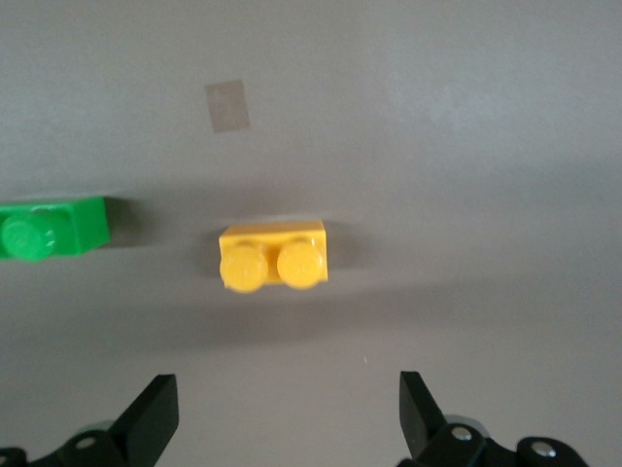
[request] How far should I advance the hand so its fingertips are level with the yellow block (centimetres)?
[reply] 5.8
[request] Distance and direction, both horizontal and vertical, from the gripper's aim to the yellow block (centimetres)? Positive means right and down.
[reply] (-1.3, -4.6)
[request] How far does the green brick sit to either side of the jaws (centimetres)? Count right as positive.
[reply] -12.8
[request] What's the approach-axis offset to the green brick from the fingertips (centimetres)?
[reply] 3.8
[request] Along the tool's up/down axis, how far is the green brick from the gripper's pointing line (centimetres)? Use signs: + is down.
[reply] -6.4
